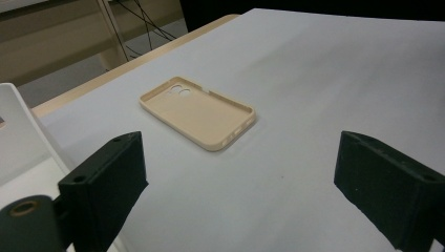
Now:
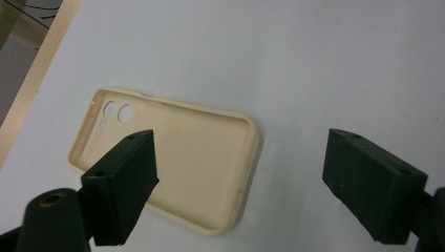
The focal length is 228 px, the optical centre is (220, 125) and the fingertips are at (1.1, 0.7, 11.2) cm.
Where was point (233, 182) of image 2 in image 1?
[227, 129]
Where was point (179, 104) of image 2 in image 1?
[219, 95]
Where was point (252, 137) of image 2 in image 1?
[250, 116]
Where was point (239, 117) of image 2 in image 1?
[248, 106]
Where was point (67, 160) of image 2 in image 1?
[139, 97]
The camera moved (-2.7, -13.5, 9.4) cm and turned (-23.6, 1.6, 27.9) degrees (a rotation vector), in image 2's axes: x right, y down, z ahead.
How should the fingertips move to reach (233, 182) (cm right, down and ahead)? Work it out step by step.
In image 1: (227, 129)
Lens distortion: small
With the camera's turn undone = (227, 129) rotated by (23.6, -1.6, -27.9) degrees = (198, 32)
Parallax in y = 32 - 182 = -150 px
Pixels from centre = 32 - 125 = -93 px
Depth = (focal length · move down - pixels from centre · move ahead) / parallax = (228 · (-13.5) - (-93) · 9.4) / (-150) = (-3078 - (-874.2)) / (-150) = -2203.8 / (-150) = 14.7 cm
Right of the camera = (x - centre x) · depth / focal length = (233 - 220) · 14.7 / 228 = 0.8 cm
Down from the camera = (y - centre y) · depth / focal length = (182 - 125) · 14.7 / 228 = 3.7 cm
From the fingertips = (right, down, depth) - fingertips = (0.8, 3.7, 14.7) - (1.1, 0.7, 11.2) = (-0.3, 3.0, 3.5) cm
Would closing now pinch that exact spot? no
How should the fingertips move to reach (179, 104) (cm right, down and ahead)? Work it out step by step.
In image 1: (219, 95)
Lens distortion: small
With the camera's turn undone = (219, 95) rotated by (23.6, -1.6, -27.9) degrees = (171, -2)
Parallax in y = -2 - 104 = -106 px
Pixels from centre = -2 - 125 = -127 px
Depth = (focal length · move down - pixels from centre · move ahead) / parallax = (228 · (-13.5) - (-127) · 9.4) / (-106) = (-3078 - (-1193.8)) / (-106) = -1884.2 / (-106) = 17.8 cm
Right of the camera = (x - centre x) · depth / focal length = (179 - 220) · 17.8 / 228 = -3.2 cm
Down from the camera = (y - centre y) · depth / focal length = (104 - 125) · 17.8 / 228 = -1.6 cm
From the fingertips = (right, down, depth) - fingertips = (-3.2, -1.6, 17.8) - (1.1, 0.7, 11.2) = (-4.3, -2.3, 6.6) cm
Would closing now pinch that exact spot? no
